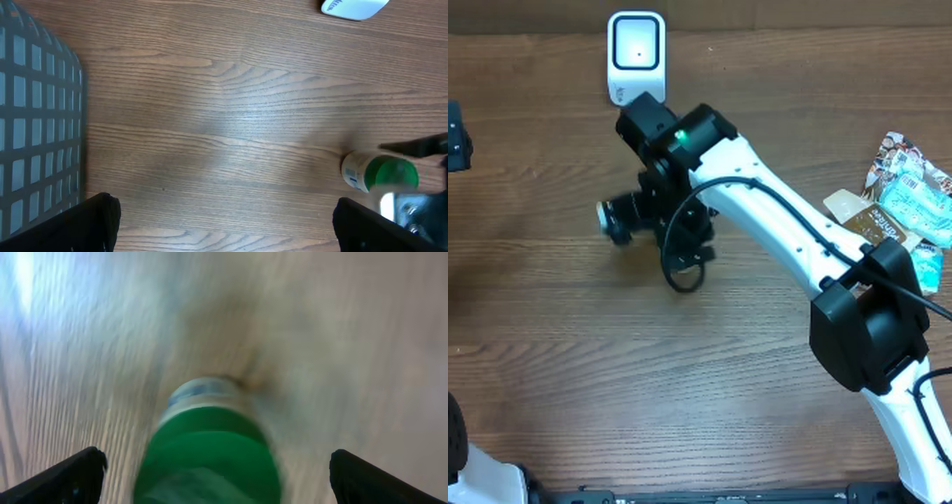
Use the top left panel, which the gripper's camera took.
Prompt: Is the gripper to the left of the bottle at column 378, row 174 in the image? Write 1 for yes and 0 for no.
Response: 1

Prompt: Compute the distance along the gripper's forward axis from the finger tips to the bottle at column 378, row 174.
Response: That'd be 174 mm.

